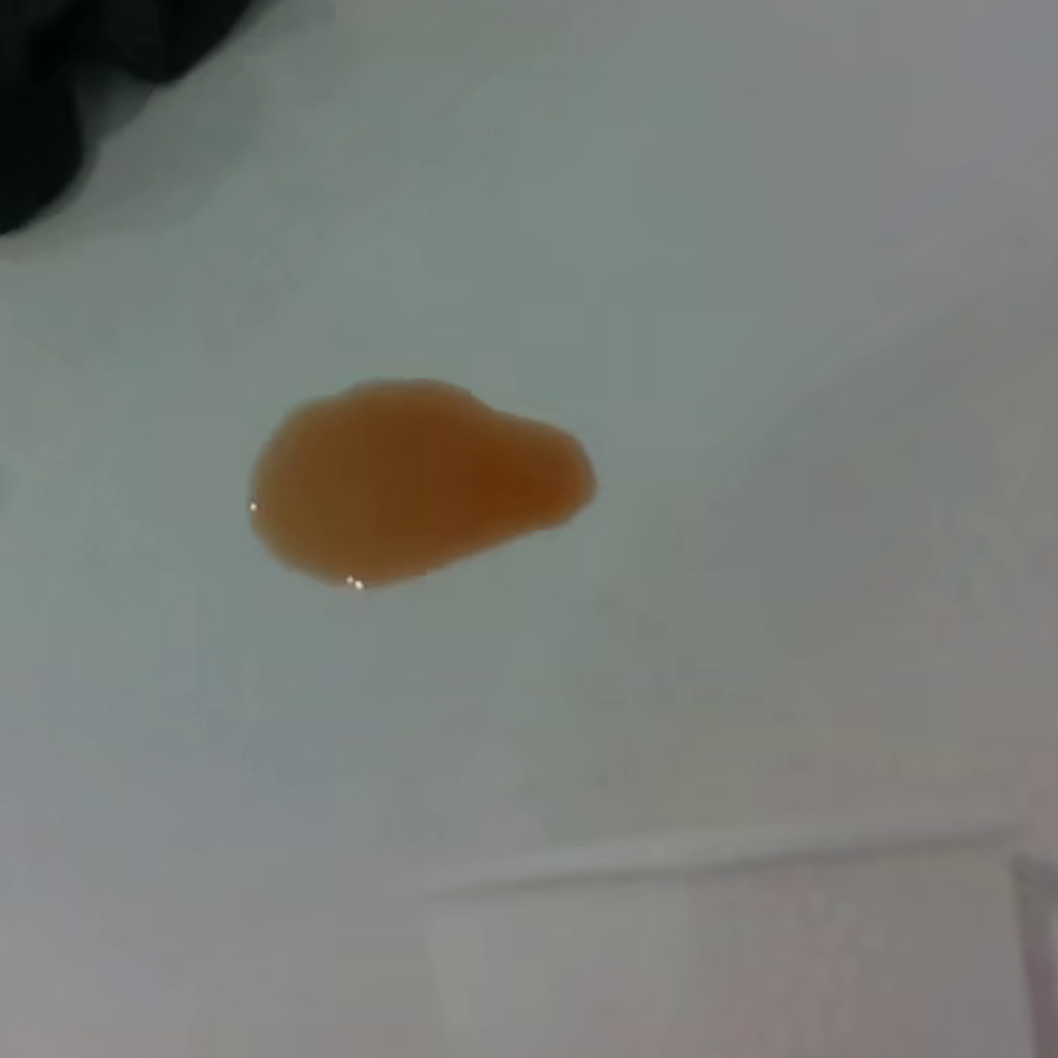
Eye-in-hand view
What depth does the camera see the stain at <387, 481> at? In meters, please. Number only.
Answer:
0.250
